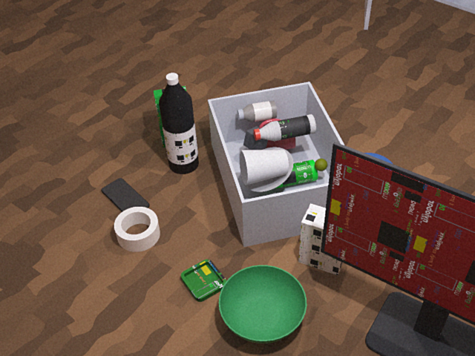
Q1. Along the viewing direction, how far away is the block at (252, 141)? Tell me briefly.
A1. From where the picture was taken, the block at (252, 141) is about 5.3 feet away.

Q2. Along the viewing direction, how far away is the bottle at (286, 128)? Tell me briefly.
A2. From where the picture was taken, the bottle at (286, 128) is about 5.2 feet away.

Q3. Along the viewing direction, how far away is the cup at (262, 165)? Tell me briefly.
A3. From where the picture was taken, the cup at (262, 165) is about 4.9 feet away.

